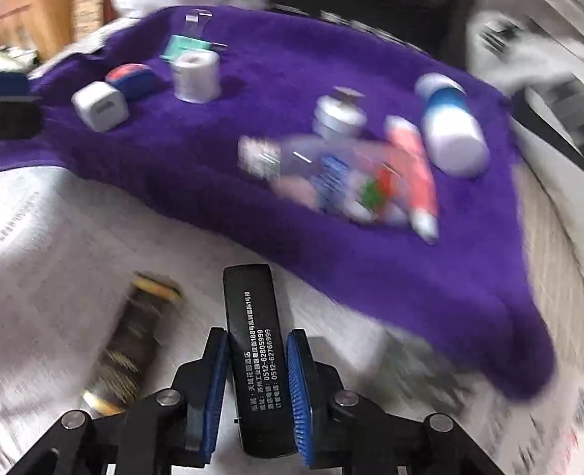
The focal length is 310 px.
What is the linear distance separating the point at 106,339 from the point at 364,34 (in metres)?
0.28

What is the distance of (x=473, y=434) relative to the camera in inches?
4.24

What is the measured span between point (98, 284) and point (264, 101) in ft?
0.52

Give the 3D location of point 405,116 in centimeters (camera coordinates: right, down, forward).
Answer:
(8.6, -9.1, 21.2)

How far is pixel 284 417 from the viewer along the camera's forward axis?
0.10 m

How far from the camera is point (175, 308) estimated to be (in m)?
0.13

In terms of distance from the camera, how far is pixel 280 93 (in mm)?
213

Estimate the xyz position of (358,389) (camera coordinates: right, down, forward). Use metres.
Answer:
(0.030, 0.063, 0.119)

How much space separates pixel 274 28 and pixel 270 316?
25.4 cm

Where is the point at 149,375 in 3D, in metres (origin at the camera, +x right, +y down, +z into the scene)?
(-0.059, 0.058, 0.112)

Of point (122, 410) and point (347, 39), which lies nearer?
point (122, 410)

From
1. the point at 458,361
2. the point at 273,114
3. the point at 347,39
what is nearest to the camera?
the point at 458,361

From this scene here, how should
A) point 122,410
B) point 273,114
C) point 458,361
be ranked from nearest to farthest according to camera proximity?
point 122,410, point 458,361, point 273,114

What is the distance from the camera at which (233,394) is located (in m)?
0.11

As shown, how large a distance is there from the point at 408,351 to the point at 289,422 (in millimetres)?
63

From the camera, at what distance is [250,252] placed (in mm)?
147

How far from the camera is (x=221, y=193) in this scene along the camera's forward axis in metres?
0.12

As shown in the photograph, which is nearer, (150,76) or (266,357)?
(266,357)

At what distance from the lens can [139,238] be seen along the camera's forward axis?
0.483 ft

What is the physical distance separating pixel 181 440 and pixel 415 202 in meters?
0.15

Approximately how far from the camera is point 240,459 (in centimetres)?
9.9

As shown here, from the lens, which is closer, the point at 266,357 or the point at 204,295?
the point at 266,357

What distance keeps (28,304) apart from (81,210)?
0.06 m
